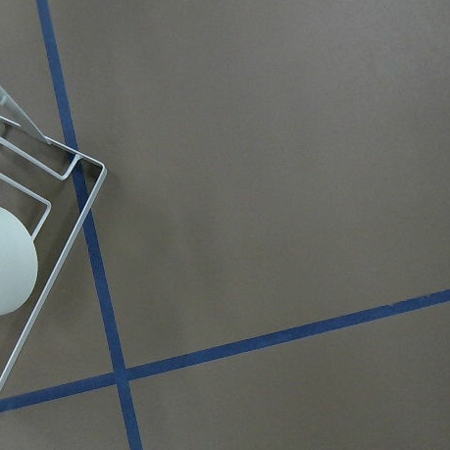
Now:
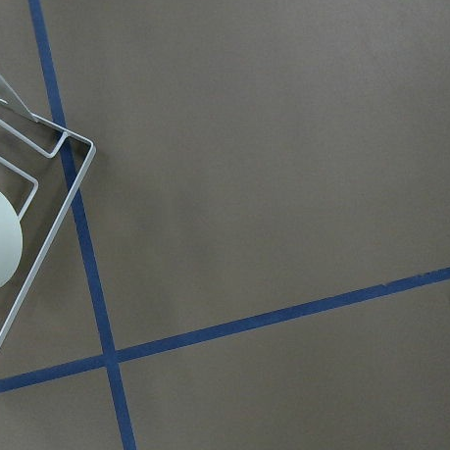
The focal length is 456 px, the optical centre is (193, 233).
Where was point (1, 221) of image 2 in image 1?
[16, 246]
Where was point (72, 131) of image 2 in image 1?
[83, 154]
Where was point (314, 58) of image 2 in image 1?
[320, 81]
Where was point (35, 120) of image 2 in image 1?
[48, 142]
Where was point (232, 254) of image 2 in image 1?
[240, 274]
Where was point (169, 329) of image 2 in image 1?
[178, 348]
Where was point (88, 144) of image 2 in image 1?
[100, 166]
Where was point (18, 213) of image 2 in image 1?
[31, 234]
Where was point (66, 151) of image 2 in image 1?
[77, 172]
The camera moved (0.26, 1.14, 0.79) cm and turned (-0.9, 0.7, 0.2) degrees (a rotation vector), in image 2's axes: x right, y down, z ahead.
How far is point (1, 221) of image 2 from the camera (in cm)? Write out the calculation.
Same point in image 1: (16, 246)
Lens distortion: small
With the camera's turn undone = (16, 246) rotated by (0.9, -0.7, -0.2) degrees = (10, 240)
Parallax in y = 240 - 221 = 19 px
Pixels from centre = 240 - 233 = 7 px
Depth = (focal length * move down - pixels from centre * move ahead) / parallax = (456 * 1.14 - 7 * 0.79) / 19 = (519.84 - 5.53) / 19 = 514.31 / 19 = 27.1 cm
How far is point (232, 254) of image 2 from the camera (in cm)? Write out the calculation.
Same point in image 1: (240, 274)
Lens distortion: small
With the camera's turn undone = (240, 274) rotated by (0.9, -0.7, -0.2) degrees = (234, 267)
Parallax in y = 267 - 254 = 13 px
Pixels from centre = 267 - 233 = 34 px
Depth = (focal length * move down - pixels from centre * move ahead) / parallax = (456 * 1.14 - 34 * 0.79) / 13 = (519.84 - 26.86) / 13 = 492.98 / 13 = 37.9 cm
